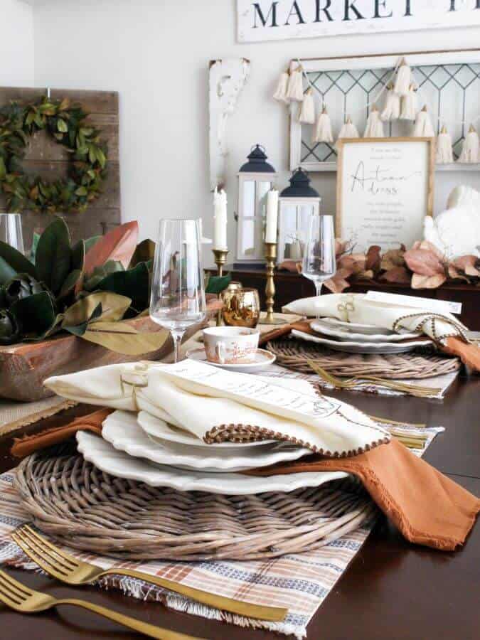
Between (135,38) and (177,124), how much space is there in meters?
0.49

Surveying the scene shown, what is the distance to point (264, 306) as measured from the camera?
117 inches

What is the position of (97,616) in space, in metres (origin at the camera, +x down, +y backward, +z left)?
(0.20, -0.50, 0.10)

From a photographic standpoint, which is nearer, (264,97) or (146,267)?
(146,267)

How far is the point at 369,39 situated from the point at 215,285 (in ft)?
7.10

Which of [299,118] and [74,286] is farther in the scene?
[299,118]

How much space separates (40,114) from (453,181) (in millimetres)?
1984

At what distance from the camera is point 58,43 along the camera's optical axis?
3908 millimetres

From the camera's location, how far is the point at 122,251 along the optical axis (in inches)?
50.4

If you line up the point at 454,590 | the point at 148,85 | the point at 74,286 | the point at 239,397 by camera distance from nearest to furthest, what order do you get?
the point at 454,590
the point at 239,397
the point at 74,286
the point at 148,85

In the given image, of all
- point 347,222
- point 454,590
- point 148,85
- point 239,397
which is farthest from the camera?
point 148,85

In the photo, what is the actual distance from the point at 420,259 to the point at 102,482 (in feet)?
7.14

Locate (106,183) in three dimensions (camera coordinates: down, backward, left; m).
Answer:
(-0.70, -3.78, 0.69)

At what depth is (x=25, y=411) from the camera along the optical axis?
3.28 ft

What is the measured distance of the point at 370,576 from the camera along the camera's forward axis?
550 mm

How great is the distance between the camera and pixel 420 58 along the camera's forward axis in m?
3.10

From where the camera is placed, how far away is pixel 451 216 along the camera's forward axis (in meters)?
2.83

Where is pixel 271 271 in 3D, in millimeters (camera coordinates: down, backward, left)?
(-113, -1706, -73)

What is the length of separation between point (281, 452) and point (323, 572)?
5.0 inches

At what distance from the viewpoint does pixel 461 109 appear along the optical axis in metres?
3.10

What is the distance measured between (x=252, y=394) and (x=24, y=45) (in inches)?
147

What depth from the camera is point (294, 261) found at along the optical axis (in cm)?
298

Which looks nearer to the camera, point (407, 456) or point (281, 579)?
point (281, 579)
